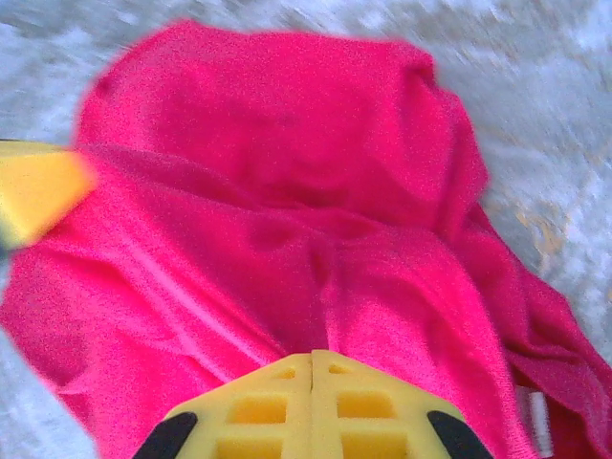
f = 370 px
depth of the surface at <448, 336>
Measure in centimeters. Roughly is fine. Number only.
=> 17
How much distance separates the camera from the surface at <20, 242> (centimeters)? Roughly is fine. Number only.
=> 14
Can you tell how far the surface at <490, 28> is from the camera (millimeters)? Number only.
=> 229
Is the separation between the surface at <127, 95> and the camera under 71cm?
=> Yes
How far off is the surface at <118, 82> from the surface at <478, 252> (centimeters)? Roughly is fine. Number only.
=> 34
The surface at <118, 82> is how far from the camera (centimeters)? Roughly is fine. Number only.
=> 34
